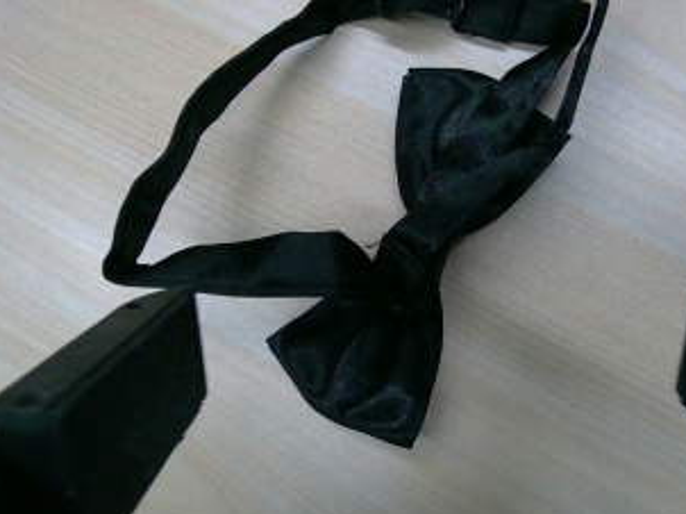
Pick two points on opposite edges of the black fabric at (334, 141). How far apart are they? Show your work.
True size ≈ 9.0 cm
Opposite edges: (210, 78), (491, 222)
Apparent size = √((491 − 210)² + (222 − 78)²) = 316 px
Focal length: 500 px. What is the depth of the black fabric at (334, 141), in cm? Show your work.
Distance from the camera = focal length × true size ÷ apparent size = 500 × 9.0 ÷ 316 = 14.2 cm
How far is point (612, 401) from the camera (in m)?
0.137
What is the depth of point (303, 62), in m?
0.151
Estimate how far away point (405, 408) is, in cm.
13.0
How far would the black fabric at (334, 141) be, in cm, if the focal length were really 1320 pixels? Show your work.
Distance from the camera = focal length × true size ÷ apparent size = 1320 × 9.0 ÷ 316 = 37.6 cm
